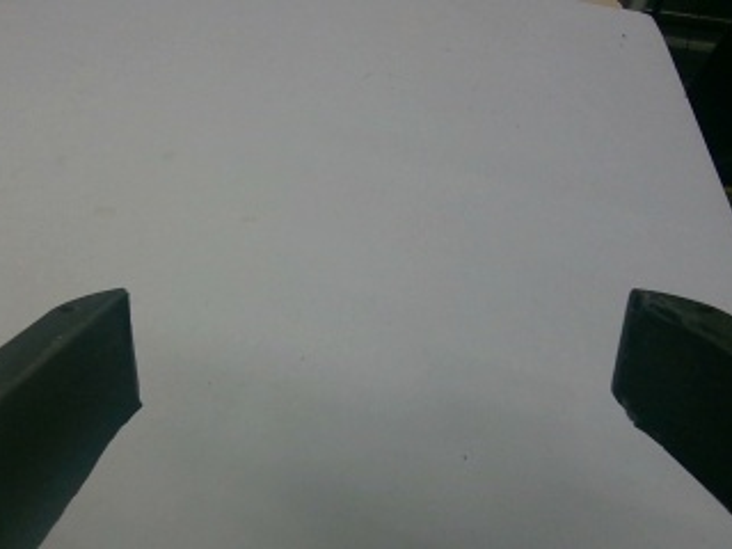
1. please estimate depth for pixel <536, 305>
Report lengths in inches.
~7.1 in.
2. Seen from the camera, which is farther off, pixel <252, 154> or pixel <8, 74>?
Pixel <8, 74>.
3. Please compute the straight-line distance between pixel <204, 138> and pixel <360, 172>. Report lengths in inches.
~3.0 in.
4. Work out whether pixel <204, 138> or pixel <495, 351> is the more distant one.
Pixel <204, 138>.
5. Judging by depth only, is pixel <360, 172> nearer to the viewer than pixel <298, 287>?
No.
